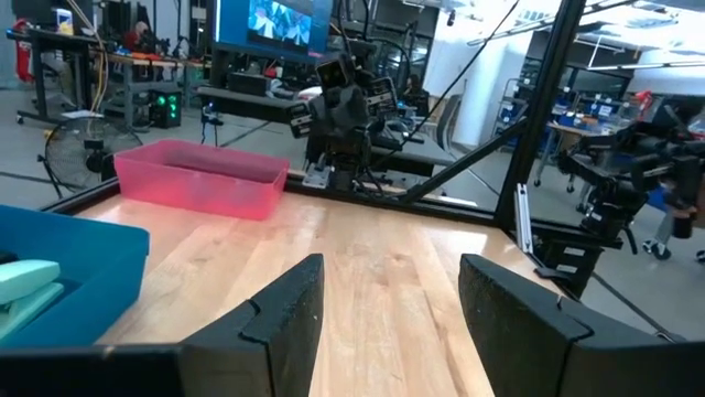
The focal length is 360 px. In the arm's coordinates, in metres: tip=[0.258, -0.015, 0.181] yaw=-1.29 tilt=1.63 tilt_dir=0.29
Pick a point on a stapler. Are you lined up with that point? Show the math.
Stapler: pixel (30, 291)
Where the gripper would land if lowered straight down: below the picture
Error right in the picture ~ -0.261 m
Error up in the picture ~ 0.166 m
Picture right, in the arm's axes = (cos(yaw), sin(yaw)) = (cos(-1.29), sin(-1.29)) = (0.277, -0.961)
Picture up, in the arm's axes = (-sin(yaw), cos(yaw)) = (0.961, 0.277)
Move = error right * picture right + error up * picture up = -0.261 * (0.277, -0.961) + 0.166 * (0.961, 0.277) = (0.087, 0.297) m
New position = tip + move = (0.258, -0.015) + (0.087, 0.297) = (0.345, 0.282) m
Distance to move = sqrt(0.087**2 + 0.297**2) = 0.309 m
Lined up (within 0.02 m)? 0.309 >= 0.02, so no
